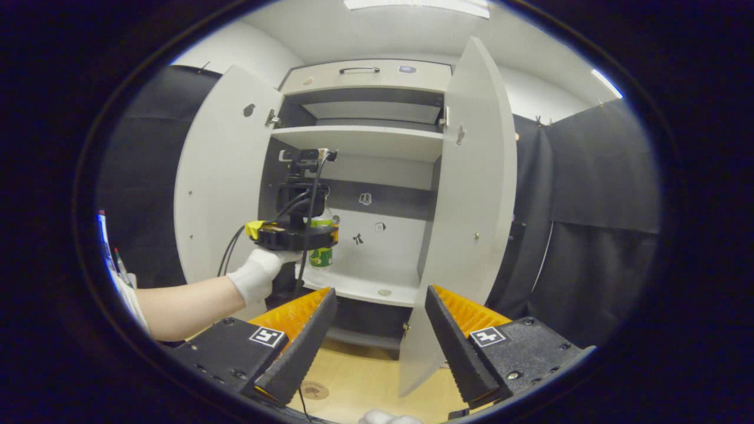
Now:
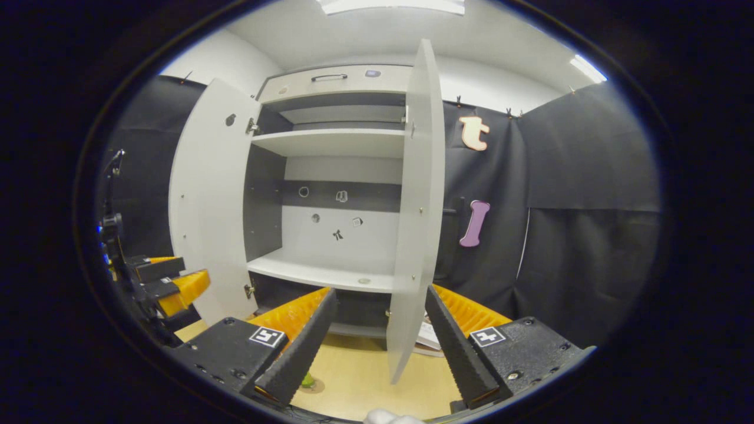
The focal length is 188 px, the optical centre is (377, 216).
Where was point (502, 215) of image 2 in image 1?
[526, 227]
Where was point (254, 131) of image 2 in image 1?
[275, 123]
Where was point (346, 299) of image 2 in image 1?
[361, 309]
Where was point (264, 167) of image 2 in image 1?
[283, 163]
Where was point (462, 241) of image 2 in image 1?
hidden
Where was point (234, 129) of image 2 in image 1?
[252, 120]
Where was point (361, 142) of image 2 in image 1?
[393, 142]
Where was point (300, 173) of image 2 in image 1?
[321, 171]
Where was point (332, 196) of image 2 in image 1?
[355, 198]
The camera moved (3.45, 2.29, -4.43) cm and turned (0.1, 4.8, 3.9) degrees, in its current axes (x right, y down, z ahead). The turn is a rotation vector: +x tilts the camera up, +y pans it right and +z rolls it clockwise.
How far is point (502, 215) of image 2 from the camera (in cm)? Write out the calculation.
In image 1: (526, 227)
Lens distortion: too large to triangulate
Estimated depth ≈ 93.8 cm
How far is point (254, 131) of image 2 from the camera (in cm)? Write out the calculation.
In image 1: (275, 123)
Lens distortion: too large to triangulate
Estimated depth ≈ 43.2 cm
